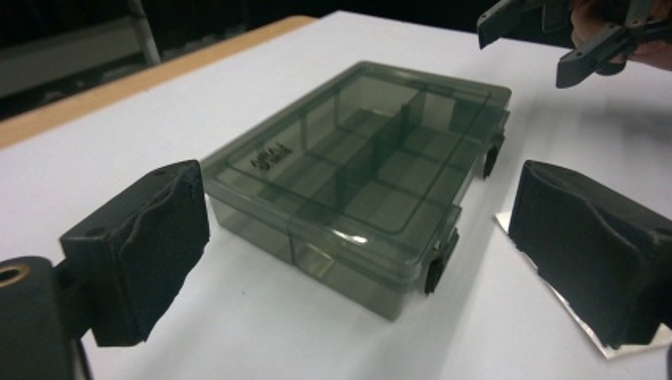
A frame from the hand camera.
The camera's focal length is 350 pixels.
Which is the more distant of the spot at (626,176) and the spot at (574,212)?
the spot at (626,176)
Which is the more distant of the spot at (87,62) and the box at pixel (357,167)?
the spot at (87,62)
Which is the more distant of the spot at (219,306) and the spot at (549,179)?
the spot at (219,306)
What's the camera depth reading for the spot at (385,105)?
12.8 in
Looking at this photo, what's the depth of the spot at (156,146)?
11.4 in
